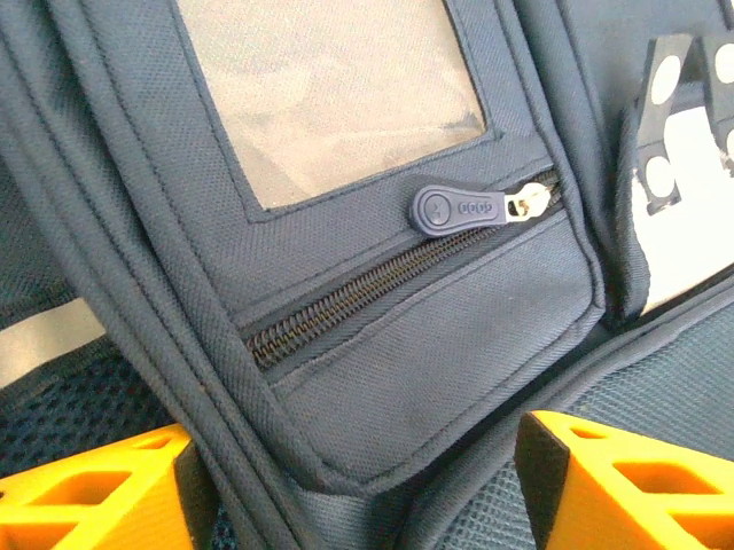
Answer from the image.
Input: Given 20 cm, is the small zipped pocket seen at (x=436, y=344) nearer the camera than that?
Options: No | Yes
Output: Yes
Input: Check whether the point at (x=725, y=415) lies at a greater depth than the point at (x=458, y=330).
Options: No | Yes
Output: Yes
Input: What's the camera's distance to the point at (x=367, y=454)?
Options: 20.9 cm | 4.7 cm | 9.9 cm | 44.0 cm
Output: 9.9 cm
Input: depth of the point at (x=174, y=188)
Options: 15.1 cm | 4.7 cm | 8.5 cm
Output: 8.5 cm
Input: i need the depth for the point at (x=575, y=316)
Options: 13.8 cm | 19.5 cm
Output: 13.8 cm
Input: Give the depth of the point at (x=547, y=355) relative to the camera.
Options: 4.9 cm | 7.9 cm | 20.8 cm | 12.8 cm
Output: 12.8 cm
